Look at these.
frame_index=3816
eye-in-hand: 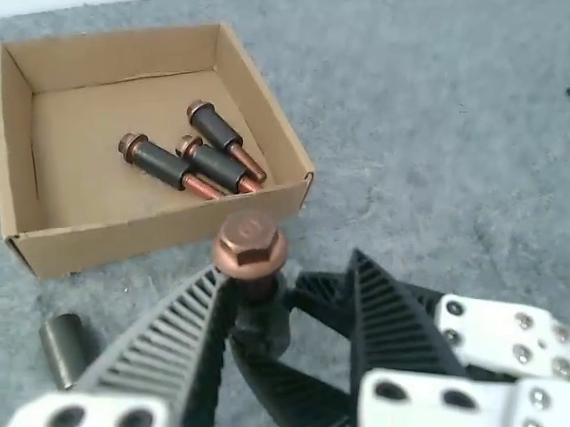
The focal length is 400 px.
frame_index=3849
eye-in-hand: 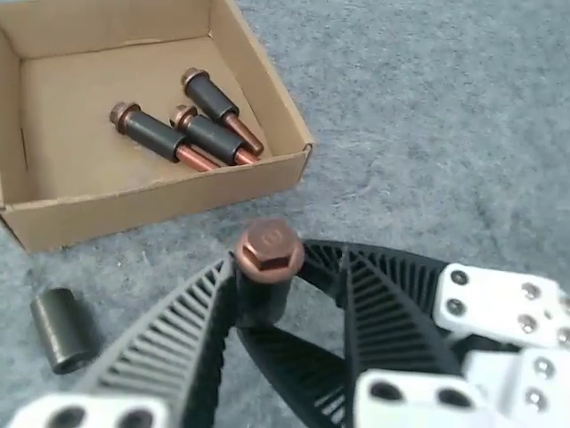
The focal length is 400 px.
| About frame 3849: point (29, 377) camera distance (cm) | 17.2 |
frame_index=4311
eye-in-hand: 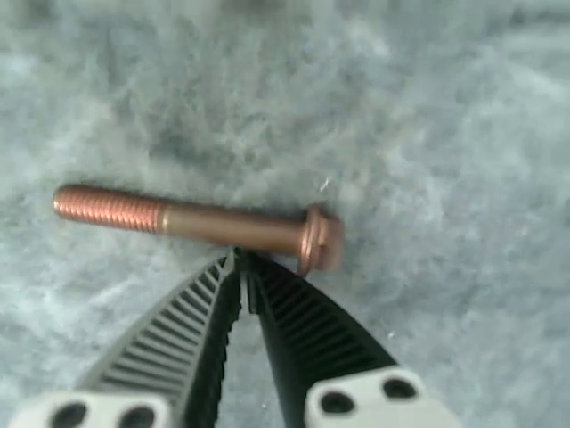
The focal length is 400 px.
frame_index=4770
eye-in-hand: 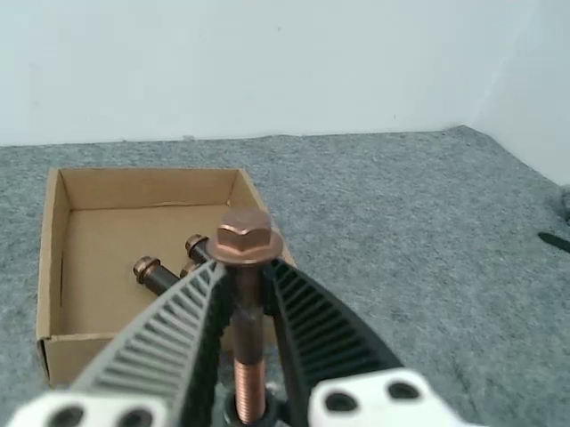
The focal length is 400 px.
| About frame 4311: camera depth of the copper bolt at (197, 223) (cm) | 11.4 |
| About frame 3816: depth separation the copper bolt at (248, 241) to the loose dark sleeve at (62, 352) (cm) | 6.9 |
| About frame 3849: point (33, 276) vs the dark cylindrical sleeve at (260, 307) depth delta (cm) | 7.6 |
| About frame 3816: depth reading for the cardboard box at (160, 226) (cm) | 20.2 |
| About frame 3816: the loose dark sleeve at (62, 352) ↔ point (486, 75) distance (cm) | 39.9 |
